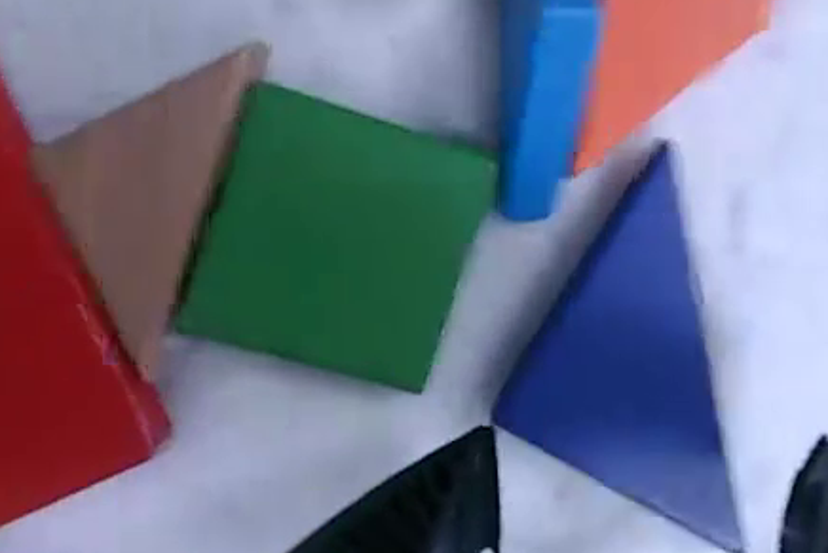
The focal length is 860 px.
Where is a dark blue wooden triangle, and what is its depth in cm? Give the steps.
Position in the image: (623, 367)
Edges: (503, 383), (705, 348)
Size in the image = √((705 - 503)² + (383 - 348)²) = 205 px
Real size ≈ 3.2 cm
Distance = focal length × real size / size in the image = 860 × 3.2 / 205 = 13.4 cm
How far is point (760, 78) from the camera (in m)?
0.133
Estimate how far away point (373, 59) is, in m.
0.127
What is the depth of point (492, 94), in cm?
12.9
